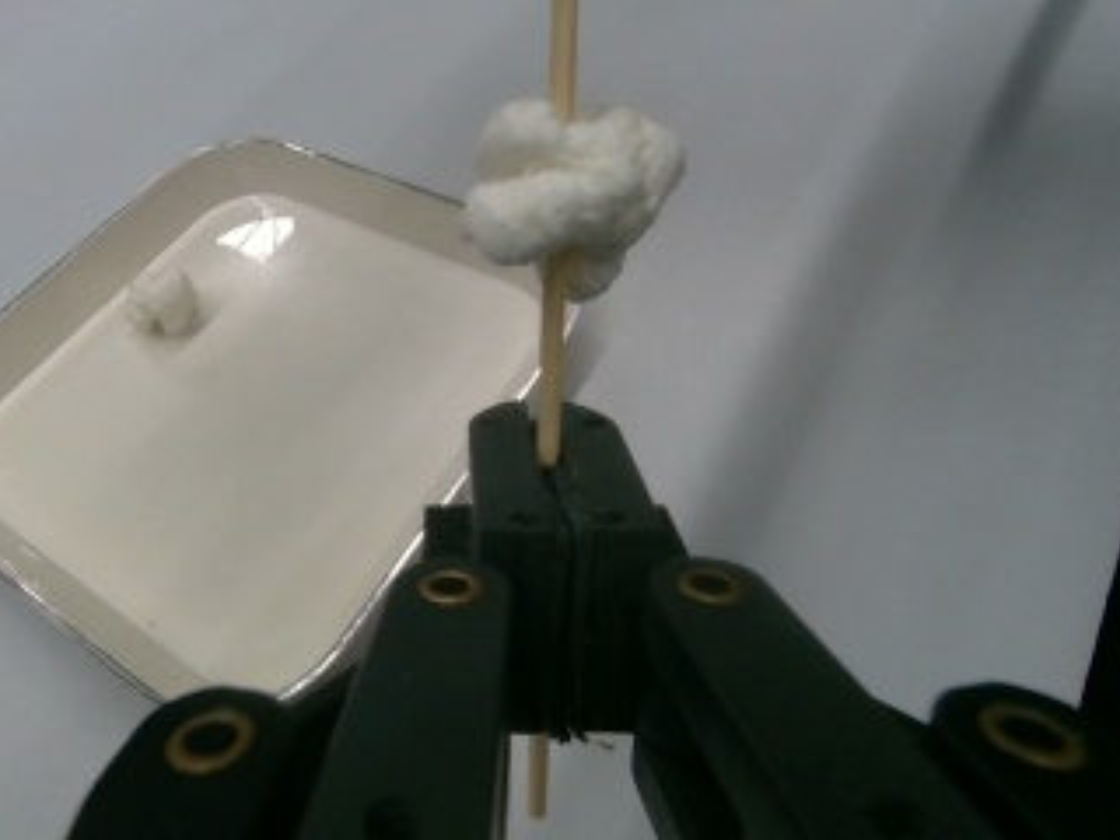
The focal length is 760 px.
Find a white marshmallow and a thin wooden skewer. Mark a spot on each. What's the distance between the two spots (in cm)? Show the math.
White marshmallow: at (579, 180), depth: about 8.7 cm
Thin wooden skewer: at (558, 271), depth: about 9.5 cm
Difference in the image plane: about 0.9 cm
Depth difference = 9.5 - 8.7 = 0.8 cm
Straight-line distance = sqrt(difference in the image plane^2 + depth difference^2) = sqrt(0.9^2 + 0.8^2) = 1.2 cm
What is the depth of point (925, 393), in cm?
19.0
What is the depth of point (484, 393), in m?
0.205
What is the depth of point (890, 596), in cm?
16.4
